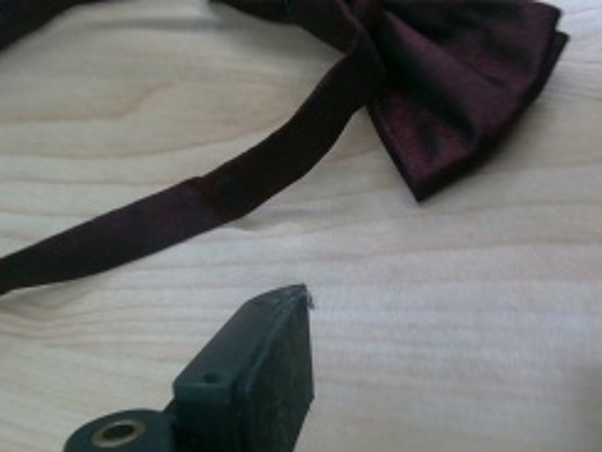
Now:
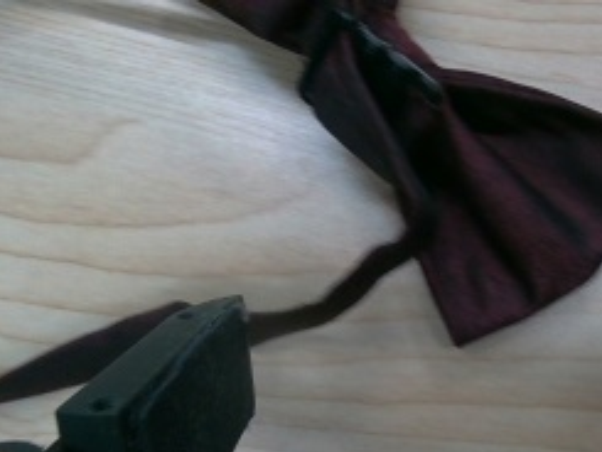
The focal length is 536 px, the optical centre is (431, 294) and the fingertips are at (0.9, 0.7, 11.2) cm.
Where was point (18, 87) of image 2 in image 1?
[87, 75]
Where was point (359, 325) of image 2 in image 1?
[336, 199]
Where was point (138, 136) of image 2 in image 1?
[170, 93]
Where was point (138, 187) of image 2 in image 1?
[167, 126]
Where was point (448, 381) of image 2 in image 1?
[413, 233]
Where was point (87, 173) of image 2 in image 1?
[129, 122]
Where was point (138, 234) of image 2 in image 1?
[163, 156]
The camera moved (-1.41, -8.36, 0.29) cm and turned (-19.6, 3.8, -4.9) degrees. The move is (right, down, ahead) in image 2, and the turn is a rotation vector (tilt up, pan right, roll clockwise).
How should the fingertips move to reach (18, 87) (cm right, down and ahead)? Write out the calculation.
In image 1: (87, 75)
Lens distortion: small
With the camera's turn undone = (87, 75) rotated by (19.6, -3.8, 4.9) degrees = (-31, -252)
Disparity in y = -252 - 87 = -339 px
Pixels from centre = -252 - 294 = -546 px
Depth = (focal length * move down - pixels from centre * move ahead) / disparity = (536 * (-8.36) - (-546) * 0.29) / (-339) = (-4480.96 - (-158.34)) / (-339) = -4322.62 / (-339) = 12.8 cm
Right of the camera: about -10.0 cm
Down from the camera: about -5.0 cm
Offset = (right, down, depth) - fingertips = (-10.0, -5.0, 12.8) - (0.9, 0.7, 11.2) = (-10.9, -5.7, 1.6) cm
Would closing now pinch that exact spot? no
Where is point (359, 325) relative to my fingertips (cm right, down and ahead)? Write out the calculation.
In image 1: (336, 199)
Lens distortion: small
With the camera's turn undone = (336, 199) rotated by (19.6, -3.8, 4.9) degrees = (301, -25)
Disparity in y = -25 - 325 = -350 px
Pixels from centre = -25 - 294 = -319 px
Depth = (focal length * move down - pixels from centre * move ahead) / disparity = (536 * (-8.36) - (-319) * 0.29) / (-350) = (-4480.96 - (-92.51)) / (-350) = -4388.45 / (-350) = 12.5 cm
Right of the camera = (x - centre x) * depth / focal length = (359 - 431) * 12.5 / 536 = -1.7 cm
Down from the camera = (y - centre y) * depth / focal length = (325 - 294) * 12.5 / 536 = 0.7 cm
Offset = (right, down, depth) - fingertips = (-1.7, 0.7, 12.5) - (0.9, 0.7, 11.2) = (-2.6, 0.0, 1.3) cm
Would closing now pinch that exact spot? maybe
